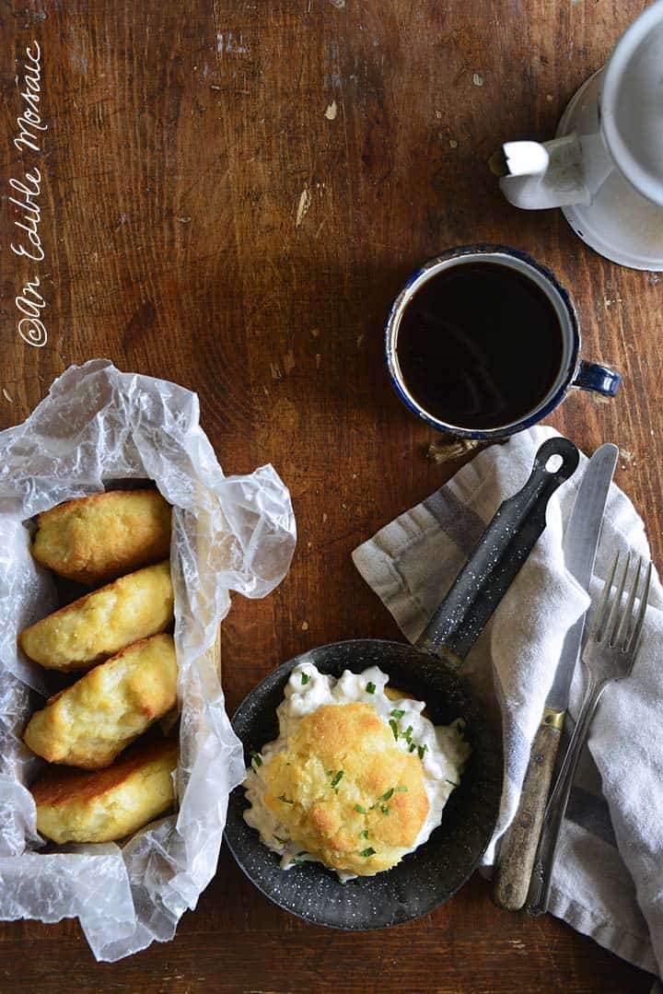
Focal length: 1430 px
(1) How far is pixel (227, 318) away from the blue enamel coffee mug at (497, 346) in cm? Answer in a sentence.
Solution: Measured in 3D, the distance from pixel (227, 318) to the blue enamel coffee mug at (497, 346) is 13.3 cm.
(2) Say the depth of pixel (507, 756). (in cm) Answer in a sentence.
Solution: Pixel (507, 756) lies at roughly 66.2 cm from the camera.
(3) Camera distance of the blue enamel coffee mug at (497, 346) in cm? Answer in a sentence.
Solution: The distance between the camera and the blue enamel coffee mug at (497, 346) comes out to 67.7 cm.
